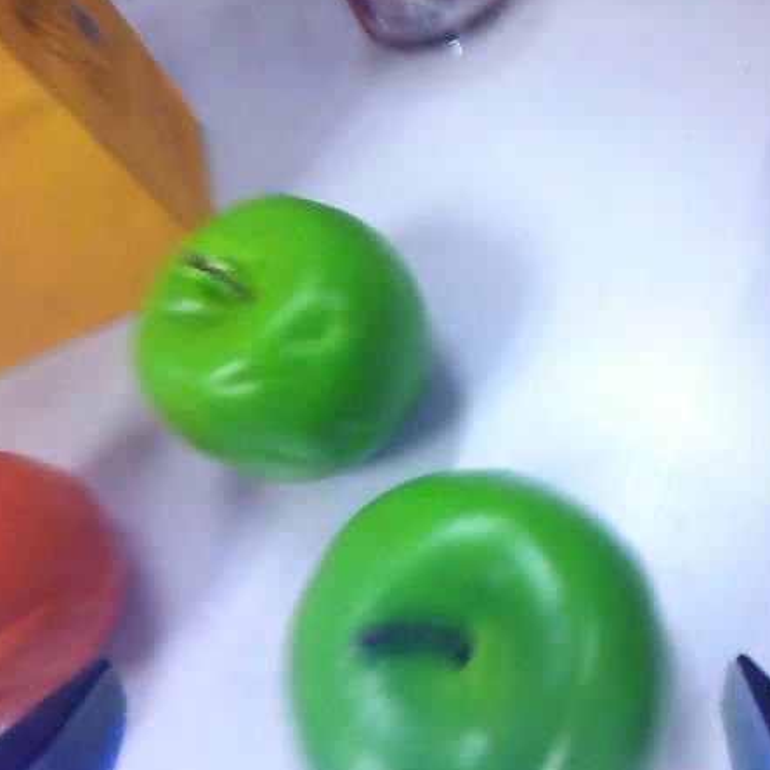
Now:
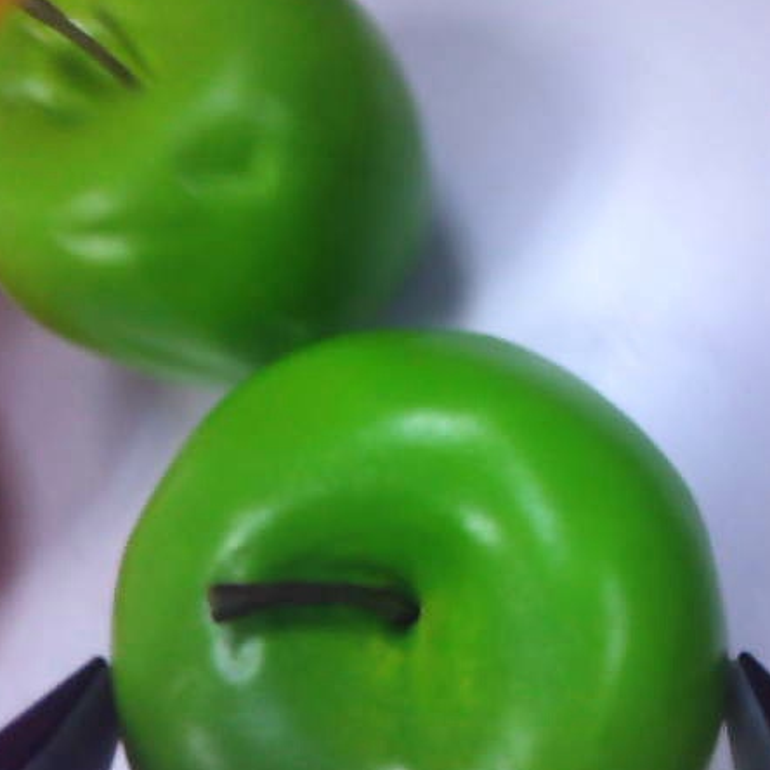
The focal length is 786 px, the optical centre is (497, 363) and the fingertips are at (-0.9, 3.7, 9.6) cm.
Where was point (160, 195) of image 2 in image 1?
[272, 355]
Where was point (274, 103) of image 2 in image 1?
[335, 294]
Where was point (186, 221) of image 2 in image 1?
[289, 367]
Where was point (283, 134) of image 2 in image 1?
[342, 311]
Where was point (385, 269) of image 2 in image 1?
[408, 386]
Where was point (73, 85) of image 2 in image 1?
[214, 300]
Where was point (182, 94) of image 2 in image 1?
[281, 297]
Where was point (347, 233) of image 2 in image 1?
[383, 364]
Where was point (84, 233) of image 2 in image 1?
[227, 383]
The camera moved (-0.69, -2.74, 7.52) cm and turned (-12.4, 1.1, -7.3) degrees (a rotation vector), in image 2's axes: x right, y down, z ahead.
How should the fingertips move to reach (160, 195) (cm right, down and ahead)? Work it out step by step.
In image 1: (272, 355)
Lens distortion: small
Corrected for the turn = (272, 355) rotated by (12.4, -1.1, 7.3) degrees = (263, 151)
Parallax in x = 263 - 160 = 103 px
Pixels from centre = 263 - 497 = -234 px
Depth = (focal length × move right - pixels from centre × move ahead) / parallax = (786 × (-0.69) - (-234) × 7.52) / 103 = (-542.34 - (-1759.68)) / 103 = 1217.34 / 103 = 11.8 cm
Right of the camera = (x - centre x) × depth / focal length = (160 - 497) × 11.8 / 786 = -5.1 cm
Down from the camera = (y - centre y) × depth / focal length = (195 - 363) × 11.8 / 786 = -2.5 cm
From the fingertips = (right, down, depth) - fingertips = (-5.1, -2.5, 11.8) - (-0.9, 3.7, 9.6) = (-4.2, -6.2, 2.2) cm
Between the fingers? no
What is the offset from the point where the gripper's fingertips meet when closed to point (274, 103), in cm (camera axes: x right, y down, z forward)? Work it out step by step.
In image 1: (335, 294)
Lens distortion: small
Corrected for the turn = (335, 294) rotated by (12.4, -1.1, 7.3) degrees = (333, 94)
Parallax in x = 333 - 274 = 59 px
Pixels from centre = 333 - 497 = -164 px
Depth = (focal length × move right - pixels from centre × move ahead) / parallax = (786 × (-0.69) - (-164) × 7.52) / 59 = (-542.34 - (-1233.28)) / 59 = 690.94 / 59 = 11.7 cm
Right of the camera = (x - centre x) × depth / focal length = (274 - 497) × 11.7 / 786 = -3.3 cm
Down from the camera = (y - centre y) × depth / focal length = (103 - 363) × 11.7 / 786 = -3.9 cm
From the fingertips = (right, down, depth) - fingertips = (-3.3, -3.9, 11.7) - (-0.9, 3.7, 9.6) = (-2.4, -7.6, 2.1) cm
Between the fingers? no
